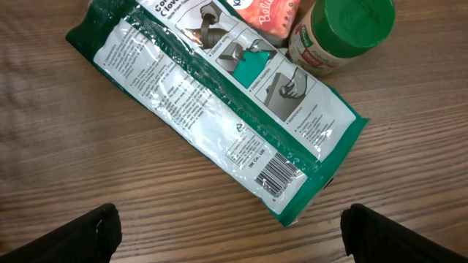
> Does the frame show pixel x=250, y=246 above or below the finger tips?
below
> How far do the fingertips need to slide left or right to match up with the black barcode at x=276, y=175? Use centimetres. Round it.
4 to the right
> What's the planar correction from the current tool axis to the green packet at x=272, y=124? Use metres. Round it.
0.04 to the right, 0.02 down
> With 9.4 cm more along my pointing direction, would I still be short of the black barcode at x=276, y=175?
yep
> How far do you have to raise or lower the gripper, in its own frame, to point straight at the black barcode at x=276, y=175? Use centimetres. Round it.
7 down
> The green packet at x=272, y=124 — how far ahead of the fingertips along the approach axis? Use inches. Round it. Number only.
5
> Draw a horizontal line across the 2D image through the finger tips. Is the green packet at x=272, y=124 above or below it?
above
